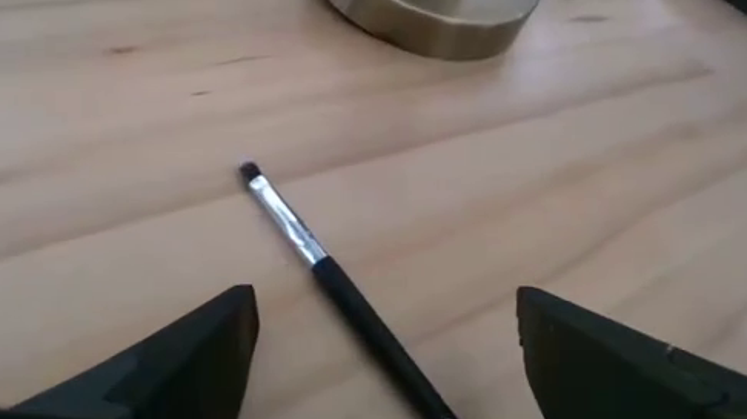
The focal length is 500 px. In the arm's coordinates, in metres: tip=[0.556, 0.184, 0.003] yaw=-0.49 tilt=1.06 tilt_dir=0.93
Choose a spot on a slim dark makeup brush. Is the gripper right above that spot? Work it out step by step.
Slim dark makeup brush: at (354, 306)
Spot straight below the gripper: (387, 313)
Error right in the picture ≈ -0.007 m
Error up in the picture ≈ 0.001 m
Picture right, in the arm's axes = (cos(yaw), sin(yaw)) = (cos(-0.49), sin(-0.49)) = (0.882, -0.471)
Picture up, in the arm's axes = (-sin(yaw), cos(yaw)) = (0.471, 0.882)
Move = error right * picture right + error up * picture up = -0.007 * (0.882, -0.471) + 0.001 * (0.471, 0.882) = (-0.006, 0.004) m
New position = tip + move = (0.556, 0.184) + (-0.006, 0.004) = (0.550, 0.188) m
Distance to move = sqrt((-0.006)^2 + 0.004^2) = 0.007 m
Lined up (within 0.02 m)? 0.007 < 0.02, so yes
